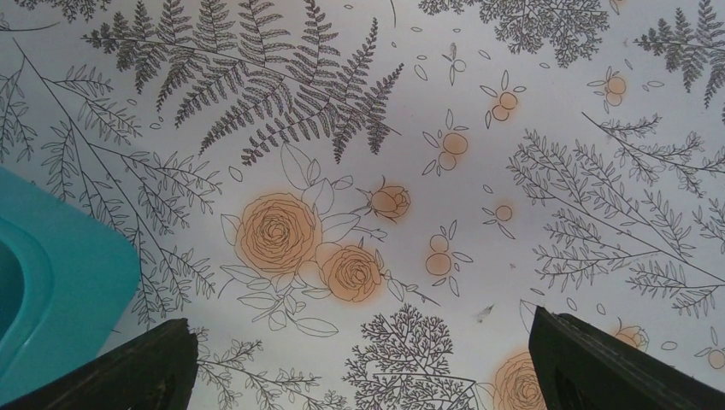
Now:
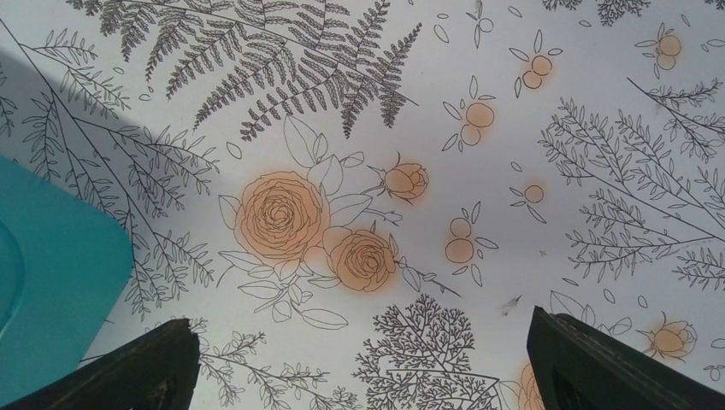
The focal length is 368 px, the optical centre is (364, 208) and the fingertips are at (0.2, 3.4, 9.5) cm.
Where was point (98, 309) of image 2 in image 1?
[108, 320]
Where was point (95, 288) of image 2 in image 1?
[107, 299]
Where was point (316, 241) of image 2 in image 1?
[310, 256]
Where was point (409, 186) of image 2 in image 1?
[393, 206]
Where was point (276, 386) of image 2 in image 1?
[271, 390]
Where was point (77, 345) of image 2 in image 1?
[86, 353]
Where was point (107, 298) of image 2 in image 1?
[115, 309]
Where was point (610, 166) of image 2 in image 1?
[569, 188]
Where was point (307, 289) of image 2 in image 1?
[301, 299]
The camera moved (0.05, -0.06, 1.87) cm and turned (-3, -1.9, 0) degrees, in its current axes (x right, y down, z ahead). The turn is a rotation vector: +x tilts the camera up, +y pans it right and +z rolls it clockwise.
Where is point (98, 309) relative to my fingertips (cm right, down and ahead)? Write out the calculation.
In image 1: (108, 320)
Lens distortion: small
With the camera's turn undone = (108, 320) rotated by (3, 1.9, 0) degrees = (129, 297)
Parallax in x = 129 - 98 = 31 px
Pixels from centre = 129 - 364 = -235 px
Depth = (focal length * move right - pixels from centre * move ahead) / parallax = (368 * 0.05 - (-235) * 1.87) / 31 = (18.4 - (-439.45)) / 31 = 457.85 / 31 = 14.8 cm
Right of the camera = (x - centre x) * depth / focal length = (98 - 364) * 14.8 / 368 = -10.7 cm
Down from the camera = (y - centre y) * depth / focal length = (309 - 208) * 14.8 / 368 = 4.1 cm
From the fingertips = (right, down, depth) - fingertips = (-10.7, 4.1, 14.8) - (0.2, 3.4, 9.5) = (-10.9, 0.7, 5.3) cm
Would closing now pinch that exact spot? no
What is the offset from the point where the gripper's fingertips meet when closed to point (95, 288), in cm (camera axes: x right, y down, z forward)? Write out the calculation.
In image 1: (107, 299)
Lens distortion: small
With the camera's turn undone = (107, 299) rotated by (3, 1.9, 0) degrees = (127, 277)
Parallax in x = 127 - 95 = 32 px
Pixels from centre = 127 - 364 = -237 px
Depth = (focal length * move right - pixels from centre * move ahead) / parallax = (368 * 0.05 - (-237) * 1.87) / 32 = (18.4 - (-443.19)) / 32 = 461.59 / 32 = 14.4 cm
Right of the camera: about -10.7 cm
Down from the camera: about 3.2 cm
From the fingertips = (right, down, depth) - fingertips = (-10.7, 3.2, 14.4) - (0.2, 3.4, 9.5) = (-10.9, -0.2, 4.9) cm
Would closing now pinch that exact spot? no
